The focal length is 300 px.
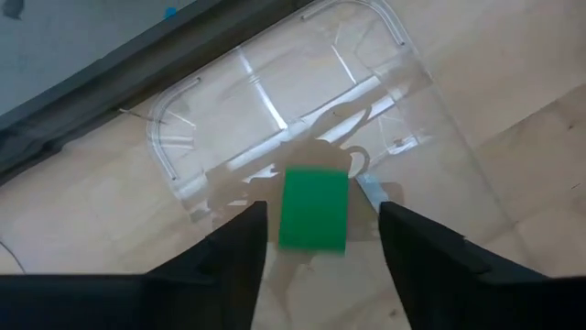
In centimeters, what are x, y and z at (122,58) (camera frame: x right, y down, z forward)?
(-8.2, -5.2, 14.0)

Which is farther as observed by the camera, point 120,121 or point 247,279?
point 120,121

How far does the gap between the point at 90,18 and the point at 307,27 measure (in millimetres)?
112

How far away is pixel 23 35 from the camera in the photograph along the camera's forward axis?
0.504ft

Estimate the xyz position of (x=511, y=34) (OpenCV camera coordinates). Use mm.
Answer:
(113, -70, 153)

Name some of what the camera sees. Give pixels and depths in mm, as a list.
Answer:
- green block (312, 208): 132 mm

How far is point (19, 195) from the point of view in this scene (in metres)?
0.159

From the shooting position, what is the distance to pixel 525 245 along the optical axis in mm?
154

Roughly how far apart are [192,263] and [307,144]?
102mm

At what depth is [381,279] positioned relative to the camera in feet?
0.509

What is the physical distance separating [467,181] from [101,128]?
0.643ft

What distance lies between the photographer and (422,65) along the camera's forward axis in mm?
154

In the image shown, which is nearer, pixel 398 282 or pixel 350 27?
pixel 398 282

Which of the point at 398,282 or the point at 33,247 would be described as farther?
the point at 33,247

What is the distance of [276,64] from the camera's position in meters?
0.155

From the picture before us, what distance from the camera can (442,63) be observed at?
0.154 m

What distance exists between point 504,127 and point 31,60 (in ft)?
0.816

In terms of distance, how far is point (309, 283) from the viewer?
15.6 cm
